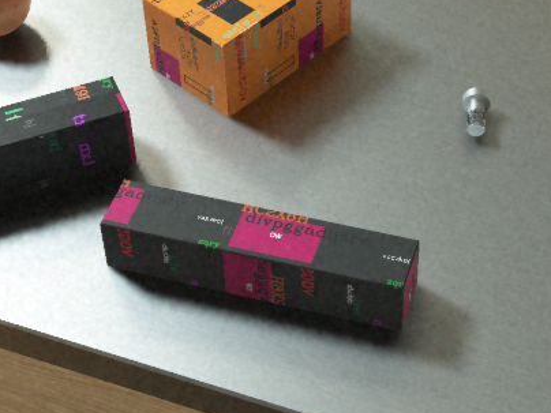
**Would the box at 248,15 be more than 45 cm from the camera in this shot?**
yes

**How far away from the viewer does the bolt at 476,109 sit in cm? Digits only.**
95.1

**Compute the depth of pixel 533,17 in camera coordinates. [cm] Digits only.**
104.1

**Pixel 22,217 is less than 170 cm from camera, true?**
yes

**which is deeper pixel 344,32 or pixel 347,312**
pixel 344,32

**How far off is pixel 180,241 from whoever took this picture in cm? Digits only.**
84.4

